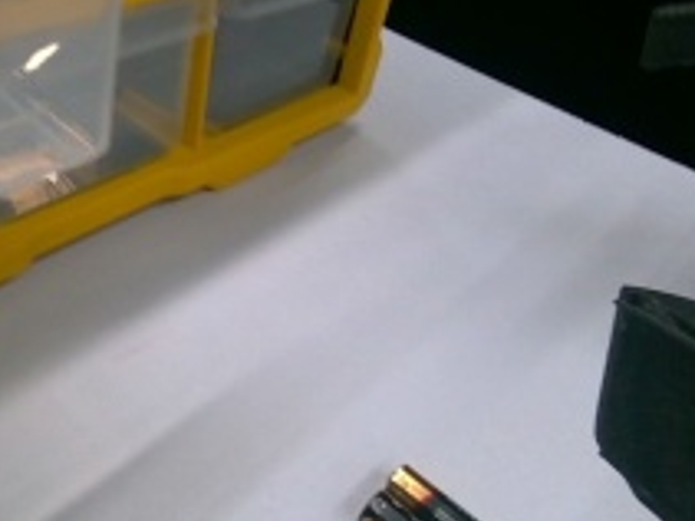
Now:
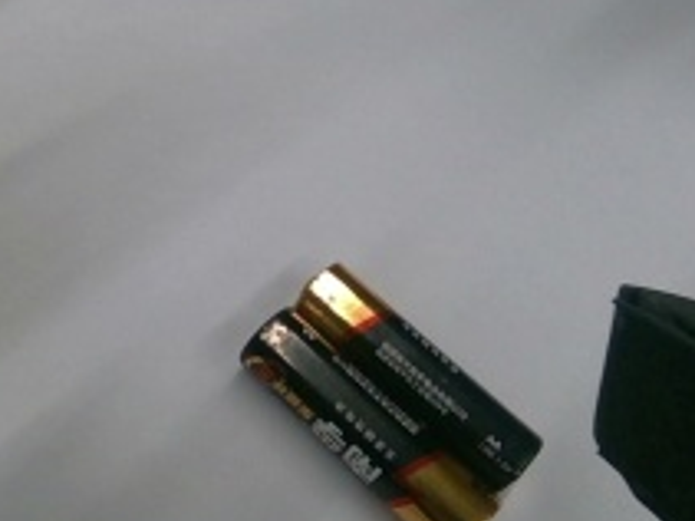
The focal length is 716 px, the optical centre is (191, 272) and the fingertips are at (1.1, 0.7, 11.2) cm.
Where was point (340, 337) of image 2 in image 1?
[413, 507]
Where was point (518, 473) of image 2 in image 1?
out of view
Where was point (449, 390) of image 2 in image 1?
out of view
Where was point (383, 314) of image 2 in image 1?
[435, 493]
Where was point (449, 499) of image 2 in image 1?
out of view
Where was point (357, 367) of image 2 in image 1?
out of view
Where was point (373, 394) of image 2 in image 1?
out of view
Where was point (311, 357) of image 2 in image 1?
[399, 517]
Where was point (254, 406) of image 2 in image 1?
out of view
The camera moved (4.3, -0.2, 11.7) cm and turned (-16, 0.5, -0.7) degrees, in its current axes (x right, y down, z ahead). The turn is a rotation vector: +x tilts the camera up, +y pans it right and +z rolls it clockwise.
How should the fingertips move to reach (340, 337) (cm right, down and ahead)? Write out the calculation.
In image 1: (413, 507)
Lens distortion: small
Without the rotation = (413, 507) rotated by (16, -0.5, 0.7) degrees = (394, 301)
Shift in x = 394 − 340 = 54 px
Pixels from centre = 394 − 191 = 203 px
Depth = (focal length × move right − pixels from centre × move ahead) ÷ shift = (716 × 4.3 − 203 × 11.7) ÷ 54 = (3078.8 − 2375.1) ÷ 54 = 703.7 ÷ 54 = 13.0 cm
Right of the camera = (x − centre x) × depth ÷ focal length = (340 − 191) × 13.0 ÷ 716 = 2.7 cm
Down from the camera = (y − centre y) × depth ÷ focal length = (337 − 272) × 13.0 ÷ 716 = 1.2 cm
Offset = (right, down, depth) − fingertips = (2.7, 1.2, 13.0) − (1.1, 0.7, 11.2) = (1.6, 0.5, 1.8) cm
Would closing now pinch that exact spot? no
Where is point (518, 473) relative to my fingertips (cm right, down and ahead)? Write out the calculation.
In image 1: out of view, so can't triangulate
Depth ≈ 12.4 cm
Right of the camera = (x − centre x) × depth ÷ focal length = (518 − 191) × 12.4 ÷ 716 = 5.7 cm
Down from the camera = (y − centre y) × depth ÷ focal length = (473 − 272) × 12.4 ÷ 716 = 3.5 cm
Offset = (right, down, depth) − fingertips = (5.7, 3.5, 12.4) − (1.1, 0.7, 11.2) = (4.6, 2.8, 1.2) cm
Would closing now pinch that exact spot? no
